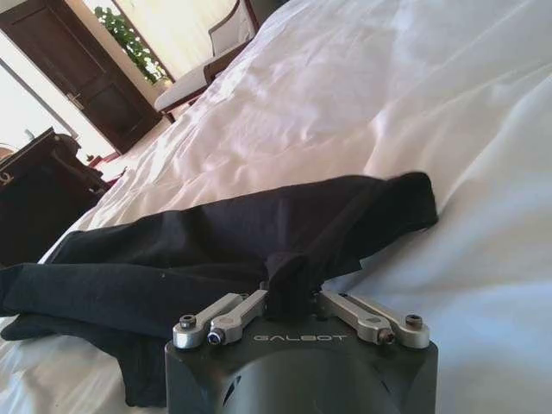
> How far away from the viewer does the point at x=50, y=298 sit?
31.2cm
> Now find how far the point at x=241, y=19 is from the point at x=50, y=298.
342.9cm
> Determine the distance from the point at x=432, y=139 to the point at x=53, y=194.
351.4cm
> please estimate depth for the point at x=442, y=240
20.0cm
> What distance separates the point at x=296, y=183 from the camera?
34.5cm
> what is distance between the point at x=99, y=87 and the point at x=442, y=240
533.2cm
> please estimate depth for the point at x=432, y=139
27.0cm
